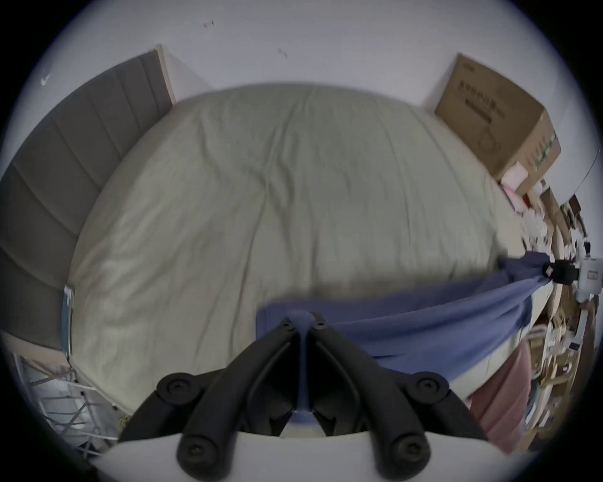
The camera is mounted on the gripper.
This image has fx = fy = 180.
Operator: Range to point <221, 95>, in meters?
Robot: It's about 0.558 meters away.
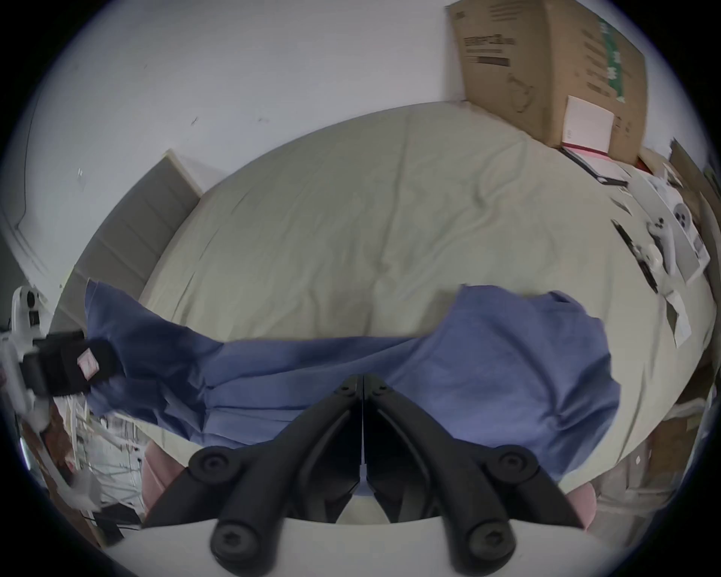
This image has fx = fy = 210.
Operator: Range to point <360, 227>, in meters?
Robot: It's about 0.302 meters away.
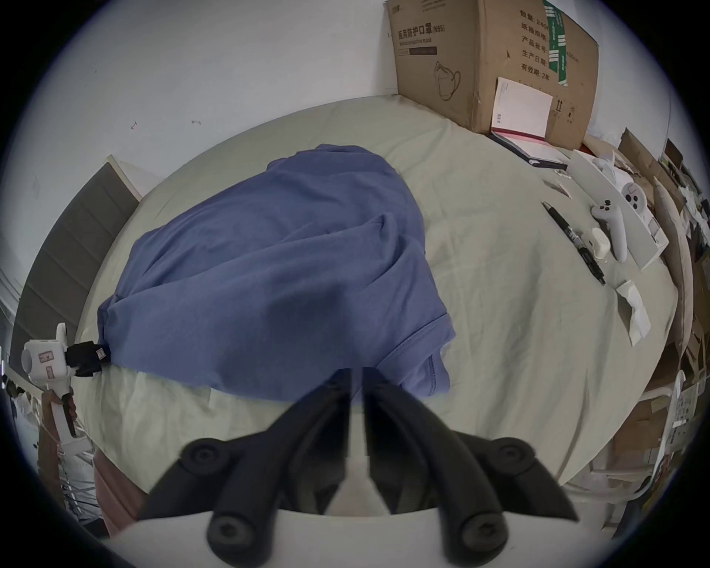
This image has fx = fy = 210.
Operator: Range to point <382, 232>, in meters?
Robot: It's about 0.197 meters away.
